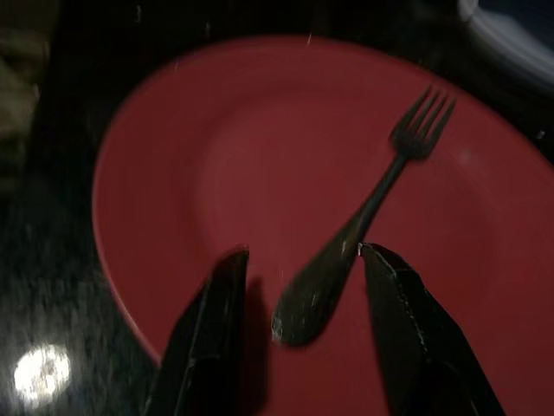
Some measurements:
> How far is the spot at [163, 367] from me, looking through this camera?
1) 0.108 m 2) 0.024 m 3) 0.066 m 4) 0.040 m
3) 0.066 m
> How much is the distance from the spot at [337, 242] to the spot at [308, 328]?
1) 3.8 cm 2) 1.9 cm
1) 3.8 cm
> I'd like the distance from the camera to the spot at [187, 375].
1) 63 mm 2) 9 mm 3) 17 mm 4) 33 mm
1) 63 mm
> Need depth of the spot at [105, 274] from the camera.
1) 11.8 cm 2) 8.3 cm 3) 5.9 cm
1) 11.8 cm
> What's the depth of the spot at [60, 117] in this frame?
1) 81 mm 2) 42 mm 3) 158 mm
3) 158 mm
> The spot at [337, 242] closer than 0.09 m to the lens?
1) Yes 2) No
2) No
